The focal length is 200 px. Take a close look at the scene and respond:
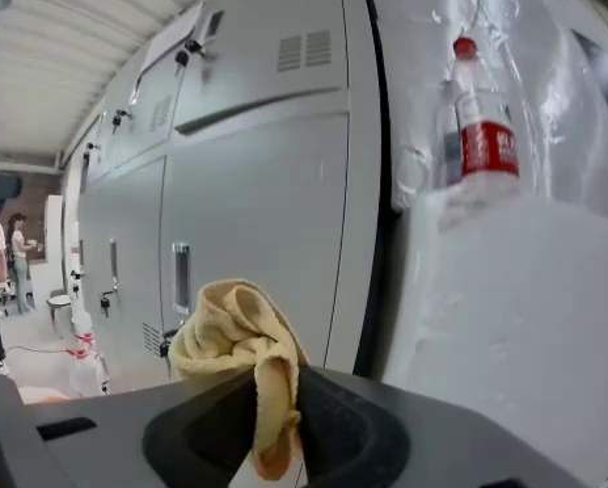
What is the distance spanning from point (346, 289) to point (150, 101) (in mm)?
541

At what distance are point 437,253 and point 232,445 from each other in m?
0.154

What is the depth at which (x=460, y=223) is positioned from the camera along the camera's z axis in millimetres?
106

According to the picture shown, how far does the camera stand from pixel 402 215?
8.98 inches

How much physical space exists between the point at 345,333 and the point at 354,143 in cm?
18.9

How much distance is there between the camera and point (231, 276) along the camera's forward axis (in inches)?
9.18

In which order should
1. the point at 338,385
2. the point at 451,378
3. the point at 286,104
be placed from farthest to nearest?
1. the point at 286,104
2. the point at 451,378
3. the point at 338,385

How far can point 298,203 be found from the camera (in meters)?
0.205

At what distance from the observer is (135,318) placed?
12.79 inches

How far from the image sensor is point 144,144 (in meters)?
0.313

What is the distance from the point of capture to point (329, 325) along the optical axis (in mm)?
193

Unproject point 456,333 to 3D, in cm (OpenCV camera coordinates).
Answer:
(9.9, 5.3, 10.3)

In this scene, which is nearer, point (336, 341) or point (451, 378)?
point (451, 378)

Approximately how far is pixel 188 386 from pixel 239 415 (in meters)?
0.029

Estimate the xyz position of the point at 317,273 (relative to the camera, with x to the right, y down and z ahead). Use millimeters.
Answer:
(14, 30, 198)

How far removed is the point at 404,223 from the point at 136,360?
2.029 ft

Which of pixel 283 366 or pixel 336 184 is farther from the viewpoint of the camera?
pixel 336 184

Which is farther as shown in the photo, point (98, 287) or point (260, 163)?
point (98, 287)

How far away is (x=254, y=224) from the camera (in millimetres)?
222

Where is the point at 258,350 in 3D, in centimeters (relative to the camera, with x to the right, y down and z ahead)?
(-2.4, 5.8, 9.5)

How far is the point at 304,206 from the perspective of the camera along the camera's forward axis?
0.666 ft

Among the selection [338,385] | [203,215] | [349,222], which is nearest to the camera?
[338,385]

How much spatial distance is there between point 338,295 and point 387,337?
0.227 feet
